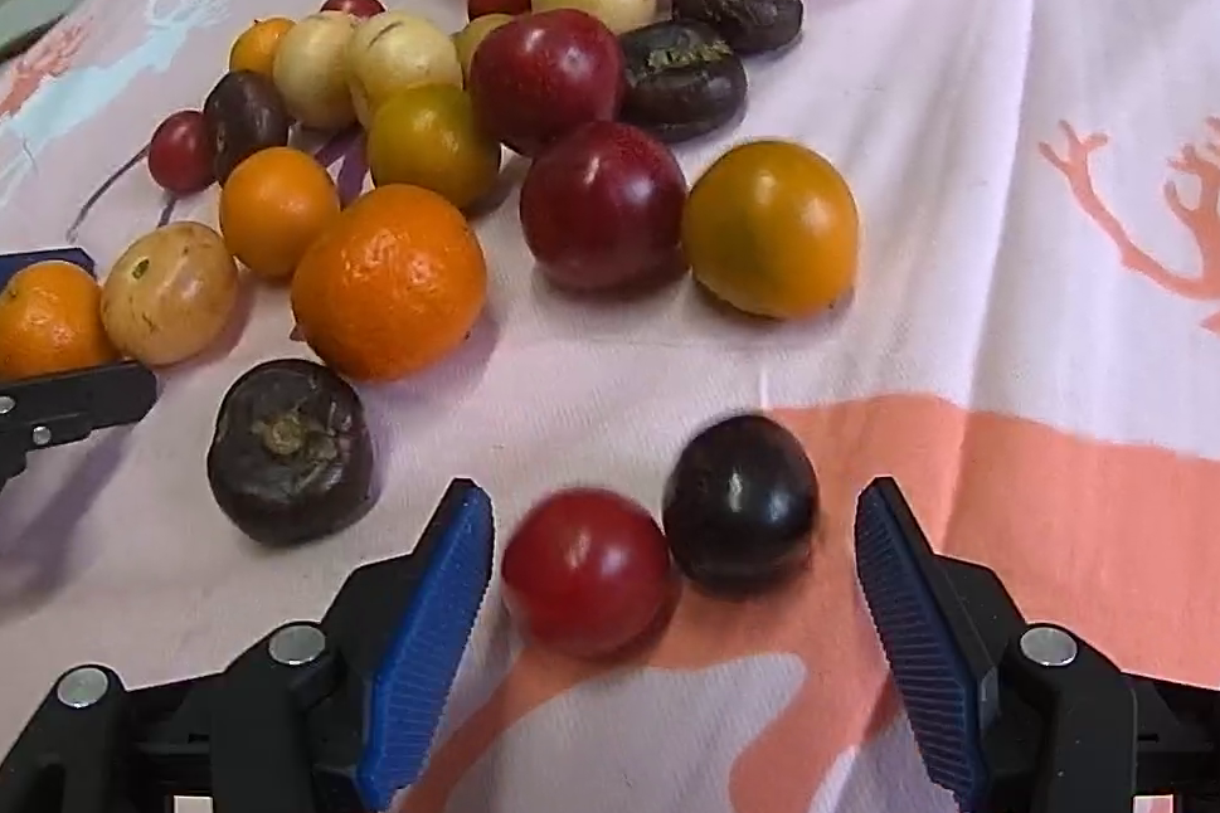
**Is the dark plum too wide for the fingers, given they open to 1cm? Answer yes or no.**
yes

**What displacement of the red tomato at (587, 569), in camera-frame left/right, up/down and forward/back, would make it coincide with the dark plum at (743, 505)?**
right: 2.4cm, up: 1.0cm, forward: 0.4cm

